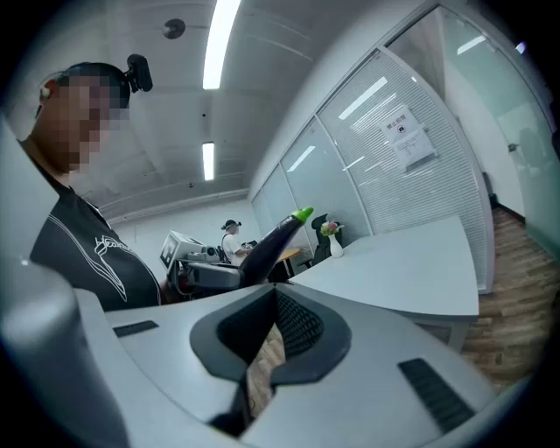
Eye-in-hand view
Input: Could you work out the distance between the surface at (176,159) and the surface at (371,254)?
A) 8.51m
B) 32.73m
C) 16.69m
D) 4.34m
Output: D
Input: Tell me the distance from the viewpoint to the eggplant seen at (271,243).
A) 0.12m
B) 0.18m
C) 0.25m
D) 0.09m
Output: B
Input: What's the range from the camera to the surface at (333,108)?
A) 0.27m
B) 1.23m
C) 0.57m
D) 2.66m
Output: B
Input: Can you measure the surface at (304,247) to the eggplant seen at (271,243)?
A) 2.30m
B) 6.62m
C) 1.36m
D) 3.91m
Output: A
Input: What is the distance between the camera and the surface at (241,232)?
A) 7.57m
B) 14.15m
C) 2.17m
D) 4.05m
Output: D
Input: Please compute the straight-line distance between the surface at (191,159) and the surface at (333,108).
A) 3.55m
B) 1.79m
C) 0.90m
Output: A
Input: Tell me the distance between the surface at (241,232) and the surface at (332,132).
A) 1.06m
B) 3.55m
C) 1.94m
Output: B
